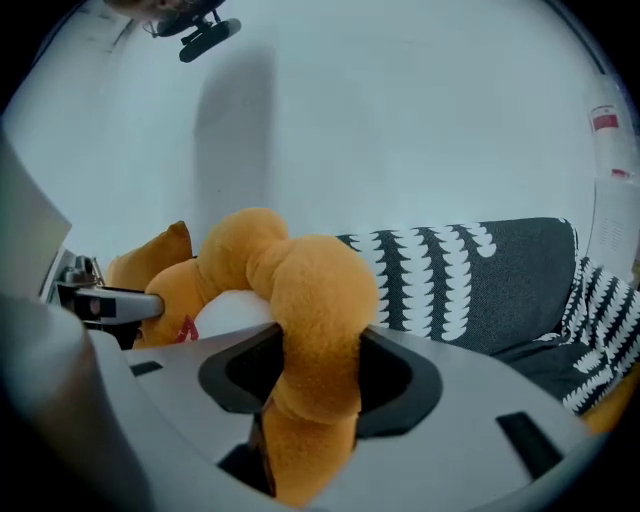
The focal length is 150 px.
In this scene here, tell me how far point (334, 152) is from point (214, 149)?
0.238m

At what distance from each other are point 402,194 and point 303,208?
0.530 feet

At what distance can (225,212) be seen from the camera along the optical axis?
26.5 centimetres

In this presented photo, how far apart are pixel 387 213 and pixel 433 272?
113 millimetres

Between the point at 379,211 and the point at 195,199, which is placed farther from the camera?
the point at 195,199

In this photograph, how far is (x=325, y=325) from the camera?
0.078 metres

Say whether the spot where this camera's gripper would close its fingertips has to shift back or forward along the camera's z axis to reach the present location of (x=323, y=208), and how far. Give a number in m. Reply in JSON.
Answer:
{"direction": "forward", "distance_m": 0.132}

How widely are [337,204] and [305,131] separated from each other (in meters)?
0.131

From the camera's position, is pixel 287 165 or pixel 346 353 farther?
pixel 287 165

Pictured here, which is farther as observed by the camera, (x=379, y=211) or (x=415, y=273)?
(x=379, y=211)

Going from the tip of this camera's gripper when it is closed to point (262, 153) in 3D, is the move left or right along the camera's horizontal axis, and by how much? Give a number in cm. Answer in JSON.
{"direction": "left", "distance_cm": 9.5}

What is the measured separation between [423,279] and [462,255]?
74 millimetres

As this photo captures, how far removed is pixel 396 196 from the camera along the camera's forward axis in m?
0.216

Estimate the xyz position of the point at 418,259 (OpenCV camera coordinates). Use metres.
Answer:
(0.133, 0.008, 0.187)

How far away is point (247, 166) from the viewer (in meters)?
0.231

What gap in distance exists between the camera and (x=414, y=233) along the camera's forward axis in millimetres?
204

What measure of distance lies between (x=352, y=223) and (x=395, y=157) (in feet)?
0.413

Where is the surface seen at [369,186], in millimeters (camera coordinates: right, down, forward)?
(74, -104, 218)

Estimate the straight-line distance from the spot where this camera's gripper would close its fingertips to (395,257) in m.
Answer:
0.147

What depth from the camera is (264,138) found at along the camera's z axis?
21.2cm

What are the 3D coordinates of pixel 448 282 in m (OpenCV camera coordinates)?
(0.180, 0.041, 0.176)

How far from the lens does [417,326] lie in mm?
187

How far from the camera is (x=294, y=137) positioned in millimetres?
207

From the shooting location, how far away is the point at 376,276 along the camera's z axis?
0.646 ft

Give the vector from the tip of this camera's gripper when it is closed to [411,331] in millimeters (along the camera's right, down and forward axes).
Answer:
(139, 62, 83)

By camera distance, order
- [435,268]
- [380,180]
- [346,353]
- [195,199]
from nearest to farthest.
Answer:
[346,353] → [435,268] → [380,180] → [195,199]

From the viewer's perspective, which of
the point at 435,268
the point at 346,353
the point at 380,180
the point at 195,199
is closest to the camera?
the point at 346,353
